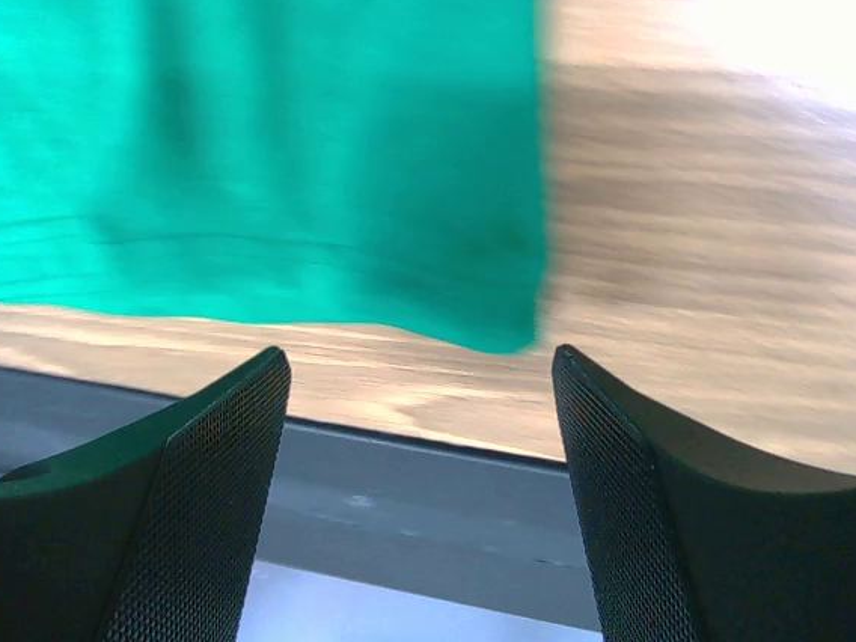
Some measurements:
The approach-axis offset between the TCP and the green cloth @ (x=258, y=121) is 0.05 meters.
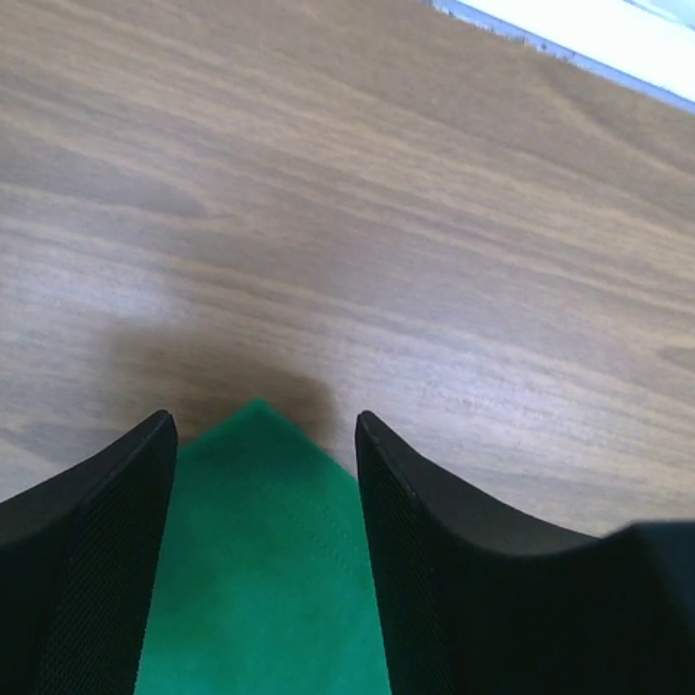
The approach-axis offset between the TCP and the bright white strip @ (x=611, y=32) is 0.11 meters.
